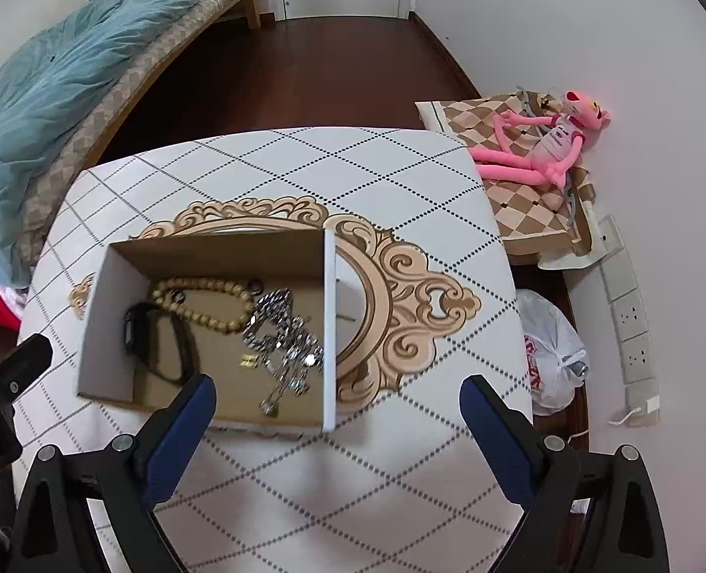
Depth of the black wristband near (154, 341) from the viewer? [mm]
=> It's about 223 mm away.
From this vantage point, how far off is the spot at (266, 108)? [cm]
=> That's 104.1 cm.
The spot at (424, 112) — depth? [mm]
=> It's 704 mm away.
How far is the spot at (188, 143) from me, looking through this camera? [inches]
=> Depth: 12.8 in.
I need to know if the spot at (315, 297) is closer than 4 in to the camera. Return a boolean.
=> false
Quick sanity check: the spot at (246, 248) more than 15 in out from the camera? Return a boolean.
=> false
